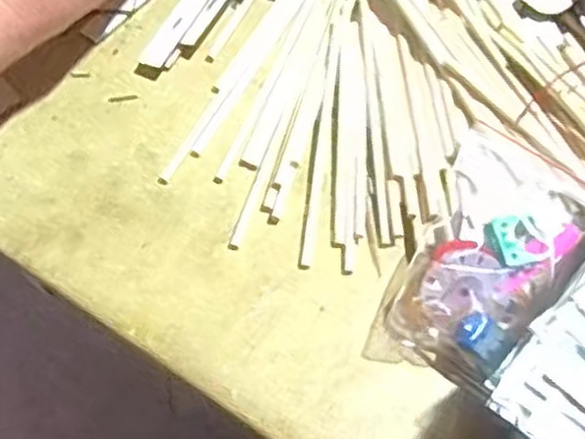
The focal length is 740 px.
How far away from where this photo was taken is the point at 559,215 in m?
0.355

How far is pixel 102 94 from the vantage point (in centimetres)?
41.1

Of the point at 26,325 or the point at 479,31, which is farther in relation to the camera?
the point at 26,325

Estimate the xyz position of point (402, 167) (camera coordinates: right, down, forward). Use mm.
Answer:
(55, -26, 367)

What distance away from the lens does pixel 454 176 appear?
1.185 ft

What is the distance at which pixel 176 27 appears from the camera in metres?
0.422

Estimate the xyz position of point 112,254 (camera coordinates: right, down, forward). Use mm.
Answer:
(-88, 17, 364)

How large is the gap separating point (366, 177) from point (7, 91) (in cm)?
20.3

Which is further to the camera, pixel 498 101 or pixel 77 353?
pixel 77 353

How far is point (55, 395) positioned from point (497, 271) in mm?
895

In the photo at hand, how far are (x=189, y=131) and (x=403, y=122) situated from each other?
11.4cm

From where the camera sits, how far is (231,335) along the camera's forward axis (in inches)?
13.52

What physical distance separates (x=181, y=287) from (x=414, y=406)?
121mm

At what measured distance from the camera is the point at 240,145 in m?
0.389

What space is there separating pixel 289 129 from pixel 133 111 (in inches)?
3.49

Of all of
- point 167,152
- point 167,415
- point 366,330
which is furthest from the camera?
point 167,415

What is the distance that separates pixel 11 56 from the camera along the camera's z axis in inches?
14.04

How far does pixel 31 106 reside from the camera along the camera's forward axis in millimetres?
408

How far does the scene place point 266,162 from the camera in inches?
15.01

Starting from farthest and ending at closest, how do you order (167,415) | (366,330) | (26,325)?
(26,325)
(167,415)
(366,330)

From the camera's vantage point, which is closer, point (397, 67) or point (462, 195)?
point (462, 195)

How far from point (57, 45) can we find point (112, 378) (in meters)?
0.734

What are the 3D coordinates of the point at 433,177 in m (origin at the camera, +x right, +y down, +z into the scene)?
(0.069, -0.021, 0.362)
